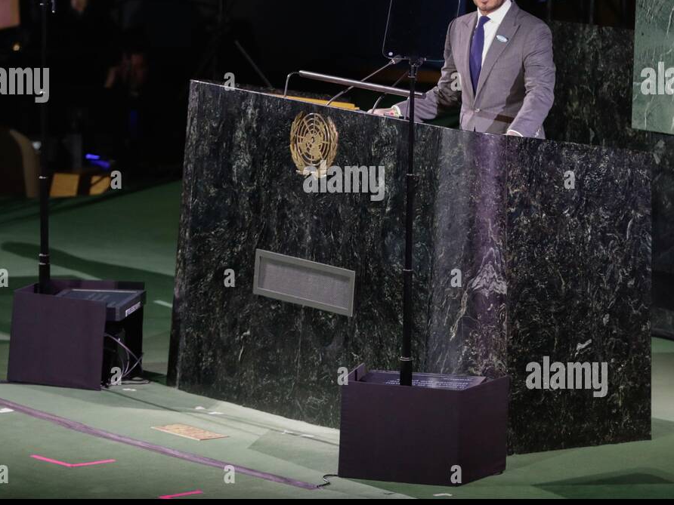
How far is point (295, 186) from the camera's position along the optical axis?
34.6 feet

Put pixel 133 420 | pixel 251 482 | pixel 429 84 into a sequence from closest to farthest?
pixel 251 482 < pixel 133 420 < pixel 429 84

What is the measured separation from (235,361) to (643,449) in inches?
70.9

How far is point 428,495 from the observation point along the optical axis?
8682mm

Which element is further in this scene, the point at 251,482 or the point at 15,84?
the point at 15,84

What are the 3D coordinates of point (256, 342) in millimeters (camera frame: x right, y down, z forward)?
(-311, 347, 10858)

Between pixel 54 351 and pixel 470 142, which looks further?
pixel 54 351

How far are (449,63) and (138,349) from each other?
221 centimetres

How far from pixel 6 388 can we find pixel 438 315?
2.45 meters

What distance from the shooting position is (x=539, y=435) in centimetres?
981

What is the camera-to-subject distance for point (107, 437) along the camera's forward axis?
989cm

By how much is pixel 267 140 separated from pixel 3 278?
4766mm

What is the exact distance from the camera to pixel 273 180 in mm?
10717

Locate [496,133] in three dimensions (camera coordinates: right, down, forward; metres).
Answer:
(0.56, -0.41, 9.81)

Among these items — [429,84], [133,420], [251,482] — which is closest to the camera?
[251,482]

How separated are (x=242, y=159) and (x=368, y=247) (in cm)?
111

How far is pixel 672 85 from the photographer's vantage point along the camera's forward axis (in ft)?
48.2

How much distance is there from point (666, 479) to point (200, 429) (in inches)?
71.6

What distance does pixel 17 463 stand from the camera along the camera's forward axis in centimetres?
916

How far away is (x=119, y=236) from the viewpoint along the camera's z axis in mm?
18629

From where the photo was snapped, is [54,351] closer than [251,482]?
No

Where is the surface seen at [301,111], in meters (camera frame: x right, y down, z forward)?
(-0.13, -0.53, 10.46)

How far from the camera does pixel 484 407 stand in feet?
29.6
